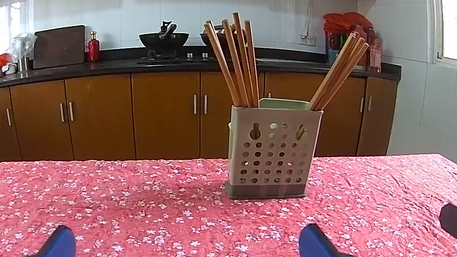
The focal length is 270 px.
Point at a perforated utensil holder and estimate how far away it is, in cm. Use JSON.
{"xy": [271, 138], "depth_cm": 37.8}
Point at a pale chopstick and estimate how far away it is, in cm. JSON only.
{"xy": [210, 31], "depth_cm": 29.6}
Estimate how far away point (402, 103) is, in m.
1.601
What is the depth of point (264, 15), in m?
1.914
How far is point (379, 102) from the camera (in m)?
1.645
